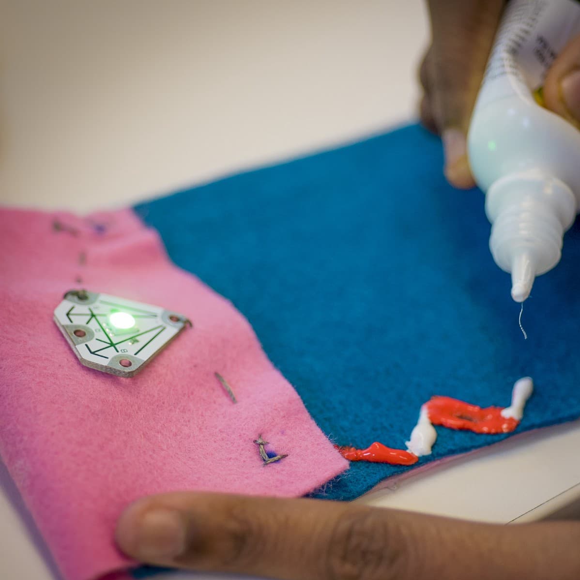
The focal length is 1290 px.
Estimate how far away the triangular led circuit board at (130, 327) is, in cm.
30.0
